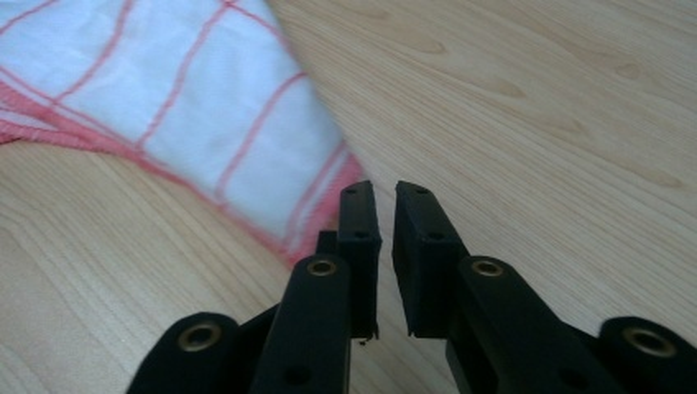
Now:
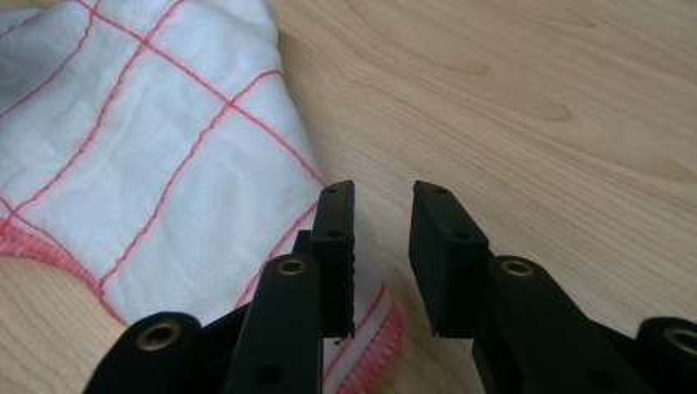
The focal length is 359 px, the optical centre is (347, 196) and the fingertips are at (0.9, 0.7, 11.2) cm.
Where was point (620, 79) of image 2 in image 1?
[485, 27]
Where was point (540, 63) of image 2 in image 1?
[428, 12]
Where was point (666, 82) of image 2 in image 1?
[517, 31]
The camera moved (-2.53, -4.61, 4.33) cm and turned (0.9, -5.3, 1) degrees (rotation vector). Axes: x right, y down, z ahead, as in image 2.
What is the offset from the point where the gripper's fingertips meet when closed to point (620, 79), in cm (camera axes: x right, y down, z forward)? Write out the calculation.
In image 1: (485, 27)
Lens distortion: small
Corrected for the turn = (485, 27) rotated by (-0.9, 5.3, -1) degrees = (520, 24)
Parallax in x = 520 − 620 = -100 px
Pixels from centre = 520 − 347 = 173 px
Depth = (focal length × move right − pixels from centre × move ahead) ÷ parallax = (359 × (-2.53) − 173 × 4.33) ÷ (-100) = (-908.27 − 749.09) ÷ (-100) = -1657.36 ÷ (-100) = 16.6 cm
Right of the camera ≈ 12.8 cm
Down from the camera ≈ -5.5 cm
Offset = (right, down, depth) − fingertips = (12.8, -5.5, 16.6) − (0.9, 0.7, 11.2) = (11.9, -6.2, 5.4) cm
Would the fingertips close on that exact spot? no
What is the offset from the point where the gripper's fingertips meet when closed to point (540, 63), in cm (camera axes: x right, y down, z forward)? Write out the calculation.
In image 1: (428, 12)
Lens distortion: small
Corrected for the turn = (428, 12) rotated by (-0.9, 5.3, -1) degrees = (460, 13)
Parallax in x = 460 − 540 = -80 px
Pixels from centre = 460 − 347 = 113 px
Depth = (focal length × move right − pixels from centre × move ahead) ÷ parallax = (359 × (-2.53) − 113 × 4.33) ÷ (-80) = (-908.27 − 489.29) ÷ (-80) = -1397.56 ÷ (-80) = 17.5 cm
Right of the camera = (x − centre x) × depth ÷ focal length = (540 − 347) × 17.5 ÷ 359 = 9.4 cm
Down from the camera = (y − centre y) × depth ÷ focal length = (63 − 196) × 17.5 ÷ 359 = -6.5 cm
Offset = (right, down, depth) − fingertips = (9.4, -6.5, 17.5) − (0.9, 0.7, 11.2) = (8.5, -7.2, 6.3) cm
Would the fingertips close on that exact spot? no
